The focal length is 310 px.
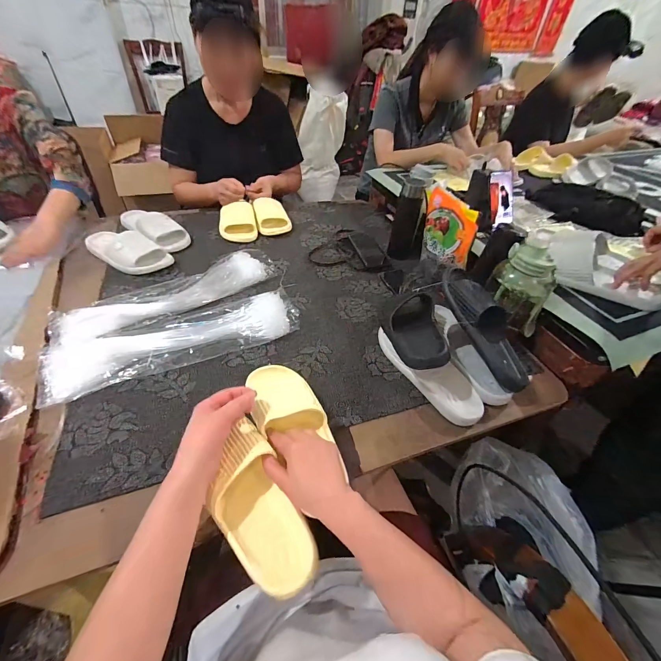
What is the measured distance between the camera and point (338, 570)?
492mm

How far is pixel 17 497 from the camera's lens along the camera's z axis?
0.404 metres

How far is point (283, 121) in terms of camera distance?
1.122m

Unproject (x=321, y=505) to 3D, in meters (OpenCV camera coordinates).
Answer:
(-0.011, 0.216, 0.389)

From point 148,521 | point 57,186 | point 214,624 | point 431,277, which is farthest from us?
point 57,186

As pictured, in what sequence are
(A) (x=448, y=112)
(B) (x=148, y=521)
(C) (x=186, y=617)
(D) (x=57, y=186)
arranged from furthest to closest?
(A) (x=448, y=112) > (D) (x=57, y=186) > (C) (x=186, y=617) > (B) (x=148, y=521)

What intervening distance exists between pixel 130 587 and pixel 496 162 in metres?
1.446

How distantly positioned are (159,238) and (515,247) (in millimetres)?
851

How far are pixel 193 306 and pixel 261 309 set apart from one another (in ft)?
0.518

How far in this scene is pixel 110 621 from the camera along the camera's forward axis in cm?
29.4

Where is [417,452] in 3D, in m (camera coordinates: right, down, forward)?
(0.141, 0.196, 0.507)

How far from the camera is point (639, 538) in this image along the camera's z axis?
1042mm

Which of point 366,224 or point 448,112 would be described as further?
point 448,112

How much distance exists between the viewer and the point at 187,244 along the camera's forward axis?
34.68 inches

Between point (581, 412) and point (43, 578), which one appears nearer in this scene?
point (43, 578)

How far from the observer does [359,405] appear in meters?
0.544

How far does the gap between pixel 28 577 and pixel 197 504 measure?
0.214 metres

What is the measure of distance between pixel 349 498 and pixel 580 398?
1158 mm

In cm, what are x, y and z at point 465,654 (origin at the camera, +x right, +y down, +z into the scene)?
(14.1, 33.9, 32.9)

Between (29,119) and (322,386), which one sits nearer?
(322,386)

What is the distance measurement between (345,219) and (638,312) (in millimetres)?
810

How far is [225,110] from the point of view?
1.028 meters

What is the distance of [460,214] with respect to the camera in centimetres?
68.7
